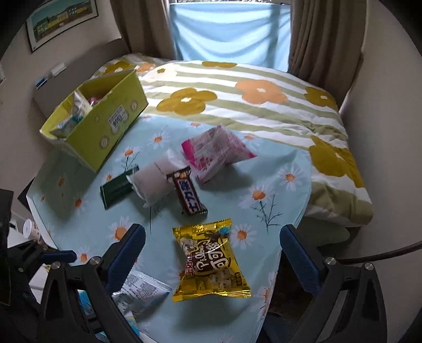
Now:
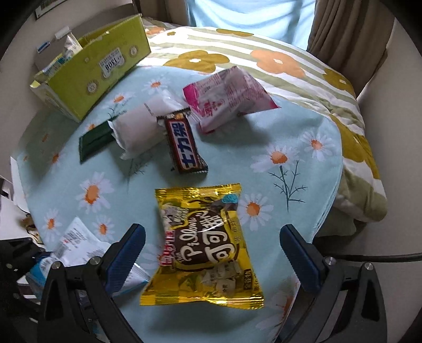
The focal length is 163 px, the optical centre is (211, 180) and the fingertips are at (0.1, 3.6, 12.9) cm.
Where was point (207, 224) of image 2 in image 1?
[210, 247]
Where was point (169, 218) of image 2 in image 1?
[186, 247]
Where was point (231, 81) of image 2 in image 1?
[218, 140]
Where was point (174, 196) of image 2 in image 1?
[186, 231]
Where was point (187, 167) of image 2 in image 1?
[193, 211]
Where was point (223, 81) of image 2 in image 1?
[212, 139]
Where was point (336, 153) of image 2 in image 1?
[305, 182]
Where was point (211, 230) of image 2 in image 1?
[213, 251]
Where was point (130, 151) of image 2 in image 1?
[149, 201]
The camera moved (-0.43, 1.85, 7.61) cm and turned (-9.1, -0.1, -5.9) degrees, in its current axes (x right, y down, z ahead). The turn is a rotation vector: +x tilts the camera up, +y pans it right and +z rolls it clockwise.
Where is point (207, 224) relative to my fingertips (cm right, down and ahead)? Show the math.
In image 1: (210, 247)
Lens distortion: small
Without the rotation = (210, 247) rotated by (9.1, 0.1, 5.9) degrees = (205, 218)
Shift in y = 218 - 224 = -6 px, too small to triangulate
Depth ≈ 11.3 cm
Right of the camera = (x - centre x) × depth / focal length = (207 - 211) × 11.3 / 163 = -0.3 cm
Down from the camera = (y - centre y) × depth / focal length = (224 - 180) × 11.3 / 163 = 3.1 cm
From the fingertips = (right, down, depth) - fingertips = (-0.3, 3.1, 11.3) - (0.1, 3.6, 12.9) = (-0.4, -0.5, -1.6) cm
Is that point where the fingertips would close? yes
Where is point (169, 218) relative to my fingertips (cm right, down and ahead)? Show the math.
In image 1: (186, 247)
Lens distortion: small
Without the rotation = (186, 247) rotated by (9.1, 0.1, 5.9) degrees = (182, 216)
Shift in x = 182 - 169 = 13 px
Pixels from centre = 182 - 211 = -29 px
Depth = (focal length × move right - pixels from centre × move ahead) / shift = (163 × (-0.43) - (-29) × 7.61) / 13 = (-70.09 - (-220.69)) / 13 = 150.6 / 13 = 11.6 cm
Right of the camera ≈ -3.1 cm
Down from the camera ≈ 2.9 cm
From the fingertips = (right, down, depth) - fingertips = (-3.1, 2.9, 11.6) - (0.1, 3.6, 12.9) = (-3.2, -0.7, -1.3) cm
Is that point where the fingertips would close? maybe
